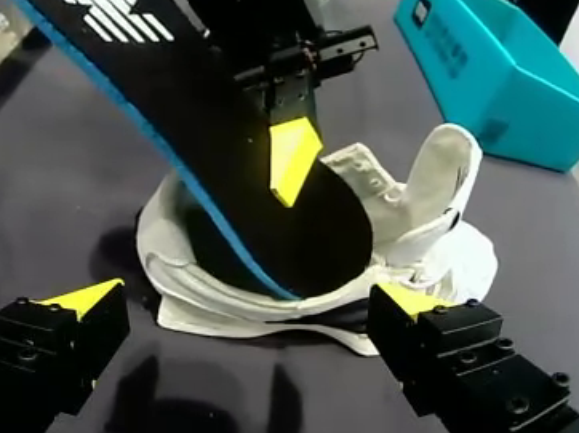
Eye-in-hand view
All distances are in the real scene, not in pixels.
**Checking: how far is the spot at (79, 98) from the spot at (464, 285)?**
Approx. 42.1 cm.

**How far away from the viewer does the spot at (165, 214) sit?**
Approx. 15.7 cm.

**how far is the spot at (317, 328) from the spot at (354, 320) in real life**
Approx. 3.5 cm.

**Pick the farther one: the spot at (490, 208) or the spot at (464, 285).**
The spot at (490, 208).

**Identify the one closer to the camera: the spot at (79, 98) or the spot at (317, 328).**
The spot at (317, 328).

**What distance separates the spot at (354, 320) from the camera?**
Approx. 20.7 cm.

**Please report the distance between the lens and the spot at (346, 112).**
Approx. 38.6 cm.

